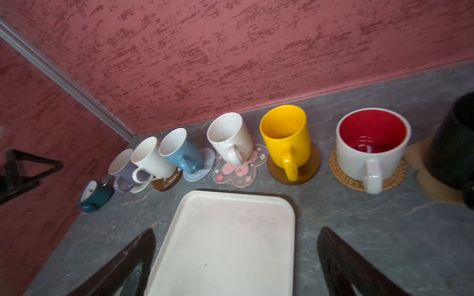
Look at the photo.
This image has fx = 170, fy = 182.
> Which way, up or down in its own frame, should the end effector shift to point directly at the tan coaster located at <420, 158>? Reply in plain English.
The gripper should go down.
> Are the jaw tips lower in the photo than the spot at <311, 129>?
Yes.
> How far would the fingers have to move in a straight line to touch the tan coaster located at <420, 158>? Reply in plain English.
Close to 34.5 centimeters.
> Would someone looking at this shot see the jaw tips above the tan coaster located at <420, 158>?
No.
